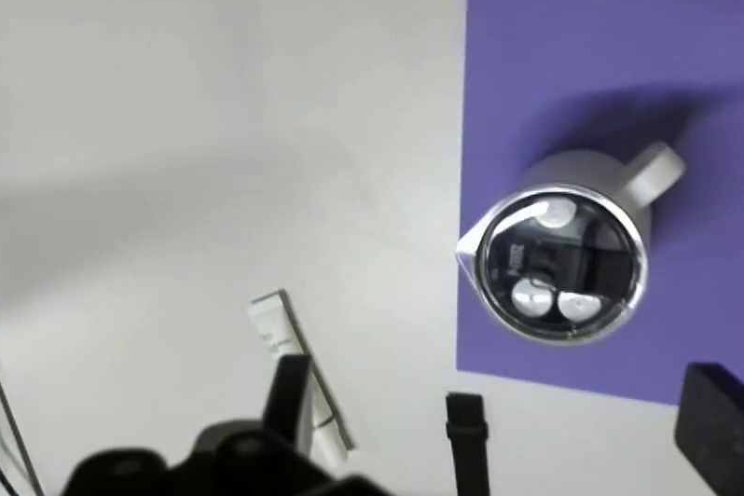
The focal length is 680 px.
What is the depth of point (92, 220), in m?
0.57
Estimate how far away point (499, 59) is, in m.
0.41
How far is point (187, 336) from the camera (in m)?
0.58
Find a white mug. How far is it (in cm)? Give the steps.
Location: (556, 249)
Endpoints: (501, 321), (673, 151)
Span in the image = sqrt((673 - 501)**2 + (321 - 151)**2) = 242 px
True span ~ 11.7 cm
Depth = focal length * true span / span in the image = 680 * 11.7 / 242 = 32.9 cm
